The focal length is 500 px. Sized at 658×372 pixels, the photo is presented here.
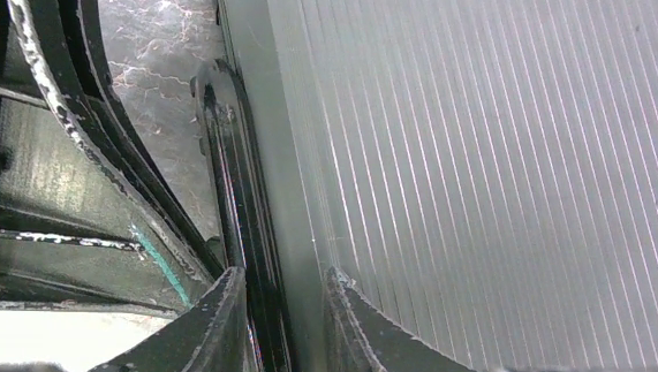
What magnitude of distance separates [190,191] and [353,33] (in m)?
0.123

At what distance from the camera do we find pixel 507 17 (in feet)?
0.602

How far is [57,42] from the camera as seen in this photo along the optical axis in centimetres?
12.5

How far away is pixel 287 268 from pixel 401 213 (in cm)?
4.1

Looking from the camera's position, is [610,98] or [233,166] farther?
[610,98]

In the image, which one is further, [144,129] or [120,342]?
[144,129]

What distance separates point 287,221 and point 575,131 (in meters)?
0.105

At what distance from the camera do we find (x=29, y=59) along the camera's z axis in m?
0.116

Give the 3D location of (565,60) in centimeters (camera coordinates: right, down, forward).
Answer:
(8.2, -4.4, 18.5)

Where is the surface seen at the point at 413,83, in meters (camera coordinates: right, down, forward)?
(0.028, -0.034, 0.172)

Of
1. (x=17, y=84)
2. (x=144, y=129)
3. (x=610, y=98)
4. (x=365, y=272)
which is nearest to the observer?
(x=17, y=84)

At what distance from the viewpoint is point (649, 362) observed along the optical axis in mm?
168

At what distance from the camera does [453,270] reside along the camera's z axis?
0.529 ft

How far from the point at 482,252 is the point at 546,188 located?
32 millimetres

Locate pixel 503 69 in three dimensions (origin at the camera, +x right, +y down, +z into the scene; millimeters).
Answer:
(59, -40, 179)

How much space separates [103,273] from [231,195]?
0.048 metres

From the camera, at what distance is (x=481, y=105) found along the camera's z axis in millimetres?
175

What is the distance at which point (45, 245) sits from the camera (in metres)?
0.144

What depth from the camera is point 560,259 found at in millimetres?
169

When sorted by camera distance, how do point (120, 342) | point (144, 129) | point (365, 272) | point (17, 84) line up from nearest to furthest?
point (17, 84) → point (365, 272) → point (120, 342) → point (144, 129)

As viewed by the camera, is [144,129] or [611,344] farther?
[144,129]

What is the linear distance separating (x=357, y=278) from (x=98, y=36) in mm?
113

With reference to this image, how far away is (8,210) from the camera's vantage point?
137 mm
